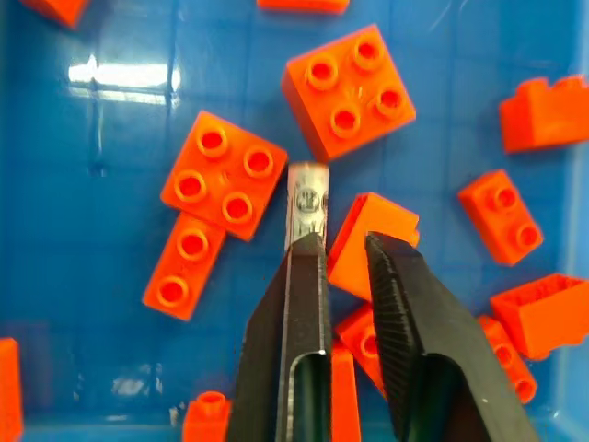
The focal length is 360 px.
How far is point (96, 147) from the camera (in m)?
0.125
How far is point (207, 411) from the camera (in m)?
0.128
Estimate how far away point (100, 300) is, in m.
0.128
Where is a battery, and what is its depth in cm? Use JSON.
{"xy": [306, 200], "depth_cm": 12.5}
